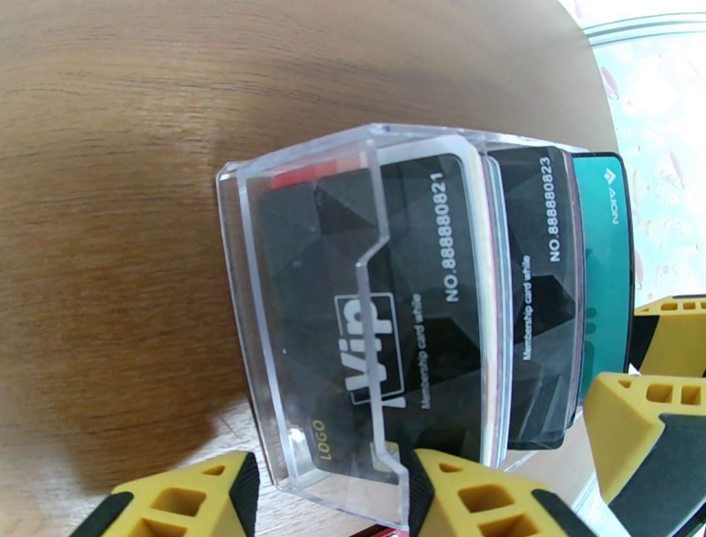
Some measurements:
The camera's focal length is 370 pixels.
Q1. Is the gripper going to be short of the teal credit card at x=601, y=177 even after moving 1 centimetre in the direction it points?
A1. Yes.

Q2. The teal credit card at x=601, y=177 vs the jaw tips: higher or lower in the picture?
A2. Higher.

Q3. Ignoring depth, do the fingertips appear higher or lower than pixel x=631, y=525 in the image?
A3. Higher.

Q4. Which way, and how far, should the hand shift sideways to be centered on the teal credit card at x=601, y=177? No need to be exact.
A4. 8 centimetres right.

